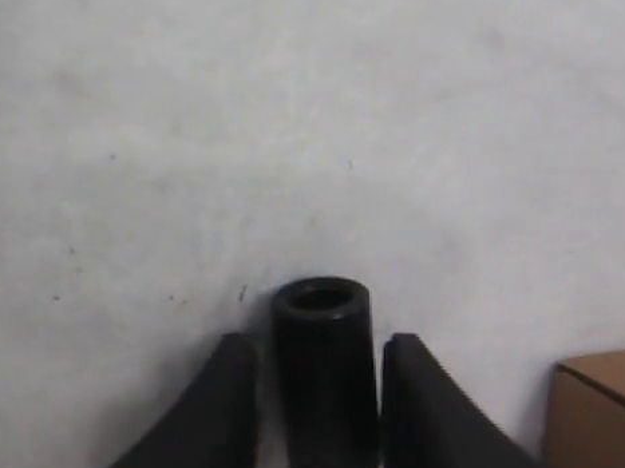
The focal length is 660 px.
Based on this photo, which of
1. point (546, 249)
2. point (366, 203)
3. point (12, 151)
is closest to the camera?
point (12, 151)

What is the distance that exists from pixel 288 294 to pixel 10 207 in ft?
0.150

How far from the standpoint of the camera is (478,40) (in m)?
0.121

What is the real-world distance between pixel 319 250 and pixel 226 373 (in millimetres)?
34

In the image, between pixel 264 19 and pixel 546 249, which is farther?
pixel 546 249

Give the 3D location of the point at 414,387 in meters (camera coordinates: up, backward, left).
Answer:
(-0.021, -0.091, -0.014)

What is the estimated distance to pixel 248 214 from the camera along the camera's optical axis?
0.372ft

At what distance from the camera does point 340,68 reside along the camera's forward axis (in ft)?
0.368

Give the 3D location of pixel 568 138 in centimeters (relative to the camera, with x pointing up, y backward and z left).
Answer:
(2.0, -13.7, -5.4)

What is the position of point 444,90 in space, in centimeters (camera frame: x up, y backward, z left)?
(2.7, -12.2, -2.5)

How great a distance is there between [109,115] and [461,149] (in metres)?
0.066

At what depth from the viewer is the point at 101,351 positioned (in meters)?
0.110

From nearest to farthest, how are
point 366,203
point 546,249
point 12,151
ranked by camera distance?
point 12,151 → point 366,203 → point 546,249

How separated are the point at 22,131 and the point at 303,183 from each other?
1.81 inches

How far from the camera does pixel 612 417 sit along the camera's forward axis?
0.443 ft

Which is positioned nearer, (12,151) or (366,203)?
(12,151)

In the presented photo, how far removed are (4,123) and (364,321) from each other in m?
0.063

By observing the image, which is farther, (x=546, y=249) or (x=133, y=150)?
(x=546, y=249)

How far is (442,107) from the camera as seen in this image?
0.402 ft

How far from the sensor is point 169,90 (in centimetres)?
10.2

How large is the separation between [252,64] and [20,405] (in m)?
0.066

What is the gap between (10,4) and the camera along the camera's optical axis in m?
0.090

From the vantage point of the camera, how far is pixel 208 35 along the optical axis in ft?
0.334
